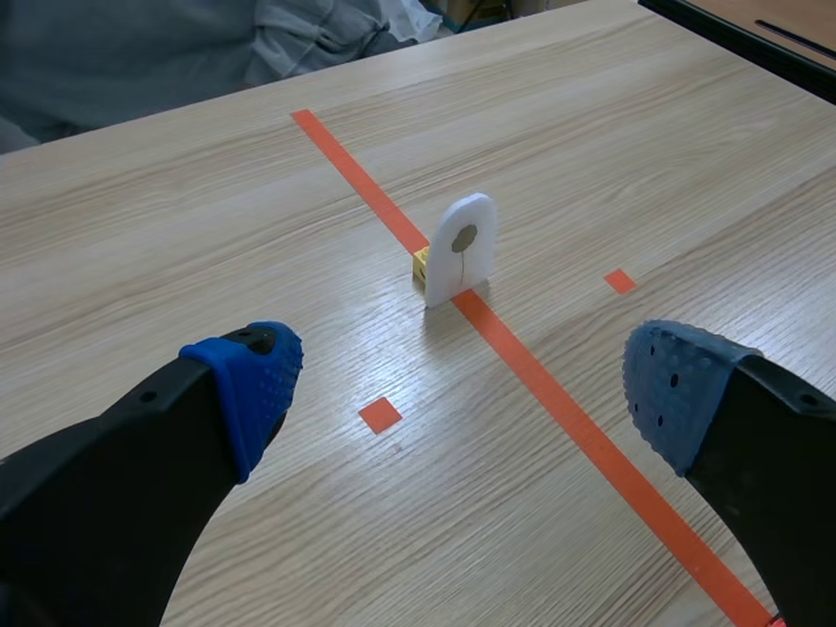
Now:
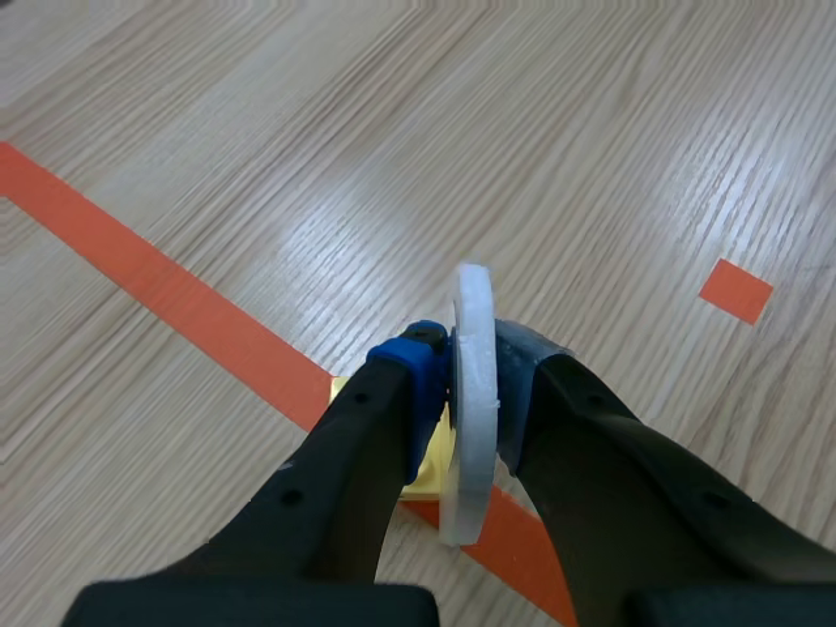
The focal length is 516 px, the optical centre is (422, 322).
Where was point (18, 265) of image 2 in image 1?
[313, 170]
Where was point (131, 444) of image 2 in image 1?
[346, 247]
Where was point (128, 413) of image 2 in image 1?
[348, 236]
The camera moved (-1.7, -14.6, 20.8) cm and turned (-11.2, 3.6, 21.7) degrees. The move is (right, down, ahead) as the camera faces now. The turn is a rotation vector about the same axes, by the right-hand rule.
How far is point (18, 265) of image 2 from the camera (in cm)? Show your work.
Match in image 1: (313, 170)
Lens distortion: small
Corrected for the turn = (313, 170) rotated by (11.2, -3.6, -21.7) degrees = (197, 115)
Parallax in x = 197 − 18 = 179 px
Pixels from centre = 197 − 422 = -225 px
Depth = (focal length × move right − pixels from centre × move ahead) / parallax = (516 × (-1.7) − (-225) × 20.8) / 179 = (-877.2 − (-4680)) / 179 = 3802.8 / 179 = 21.2 cm
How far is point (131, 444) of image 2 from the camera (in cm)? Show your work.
Match in image 1: (346, 247)
Lens distortion: small
Corrected for the turn = (346, 247) rotated by (11.2, -3.6, -21.7) degrees = (266, 183)
Parallax in y = 183 − 444 = -261 px
Pixels from centre = 183 − 322 = -139 px
Depth = (focal length × move down − pixels from centre × move ahead) / parallax = (516 × (-14.6) − (-139) × 20.8) / (-261) = (-7533.6 − (-2891.2)) / (-261) = -4642.4 / (-261) = 17.8 cm
